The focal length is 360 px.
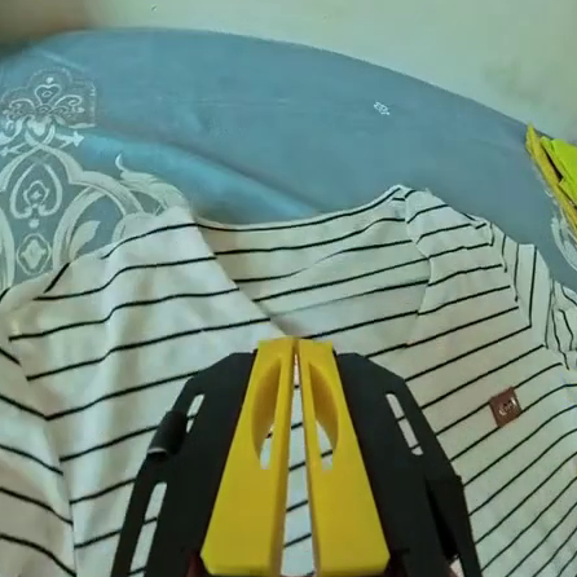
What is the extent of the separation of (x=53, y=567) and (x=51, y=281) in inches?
10.11

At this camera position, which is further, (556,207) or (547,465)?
(556,207)

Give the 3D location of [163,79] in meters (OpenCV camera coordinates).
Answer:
(-0.192, -0.334, 0.516)

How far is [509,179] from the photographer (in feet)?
2.454

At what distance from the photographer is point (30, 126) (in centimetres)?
39.3

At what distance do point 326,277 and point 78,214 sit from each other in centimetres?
29.1

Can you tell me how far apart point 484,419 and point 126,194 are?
52.1 cm

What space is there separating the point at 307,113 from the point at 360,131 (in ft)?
0.312

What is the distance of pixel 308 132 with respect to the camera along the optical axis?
549 millimetres

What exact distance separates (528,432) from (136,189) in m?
0.611

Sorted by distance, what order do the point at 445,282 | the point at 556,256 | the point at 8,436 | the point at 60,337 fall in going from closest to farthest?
the point at 8,436 < the point at 60,337 < the point at 445,282 < the point at 556,256

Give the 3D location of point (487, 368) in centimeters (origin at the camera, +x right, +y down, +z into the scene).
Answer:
(27.4, 10.1, 45.0)

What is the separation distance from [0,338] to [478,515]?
53.6 cm

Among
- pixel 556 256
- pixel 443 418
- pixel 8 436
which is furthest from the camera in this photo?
pixel 556 256

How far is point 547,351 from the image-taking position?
50.9 centimetres

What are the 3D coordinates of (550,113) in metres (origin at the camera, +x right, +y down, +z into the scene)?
(0.881, -0.646, 1.007)

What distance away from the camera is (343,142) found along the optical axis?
1.852ft

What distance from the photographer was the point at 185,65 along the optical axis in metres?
0.548

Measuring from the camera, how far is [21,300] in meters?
0.285

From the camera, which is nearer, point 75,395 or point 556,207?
point 75,395

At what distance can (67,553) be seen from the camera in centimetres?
21.2

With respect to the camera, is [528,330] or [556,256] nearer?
[528,330]

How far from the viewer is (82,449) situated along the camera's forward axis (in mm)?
257
